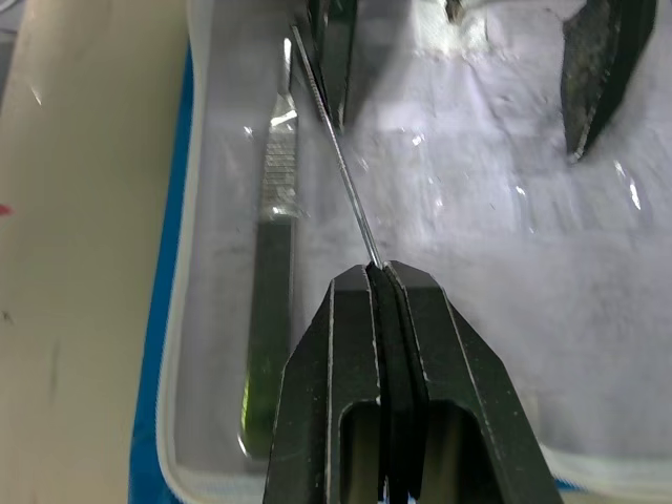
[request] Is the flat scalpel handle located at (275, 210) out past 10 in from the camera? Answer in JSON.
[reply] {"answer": false}
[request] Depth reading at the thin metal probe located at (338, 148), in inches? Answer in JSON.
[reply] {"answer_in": 5.1}
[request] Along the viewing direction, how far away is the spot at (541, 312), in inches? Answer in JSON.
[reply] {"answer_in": 4.5}
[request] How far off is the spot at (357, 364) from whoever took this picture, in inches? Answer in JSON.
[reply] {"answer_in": 2.4}
